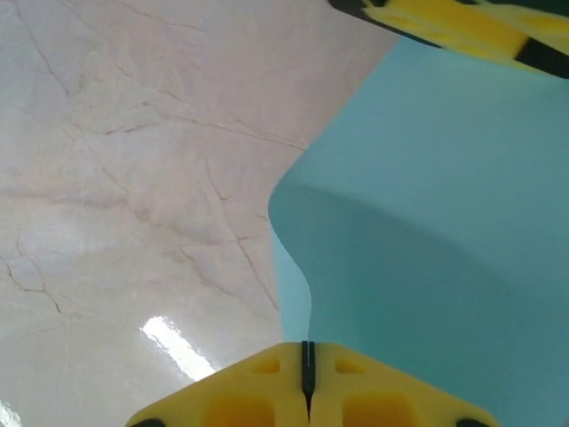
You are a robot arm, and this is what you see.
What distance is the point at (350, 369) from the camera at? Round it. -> 8 cm, roughly.
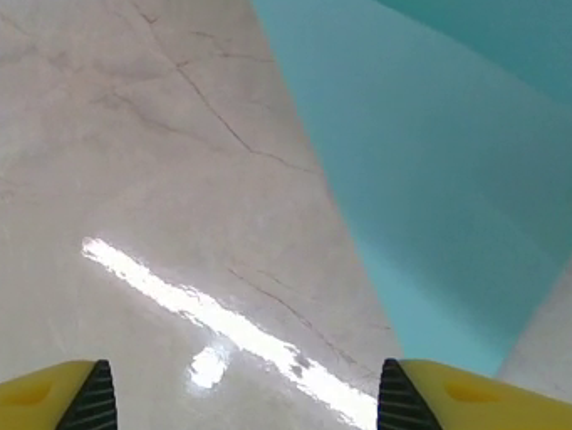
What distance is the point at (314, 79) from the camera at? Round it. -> 16 cm, roughly.
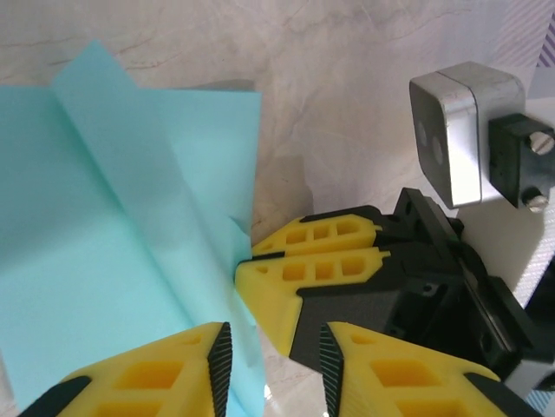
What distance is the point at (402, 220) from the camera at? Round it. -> 16 cm, roughly.
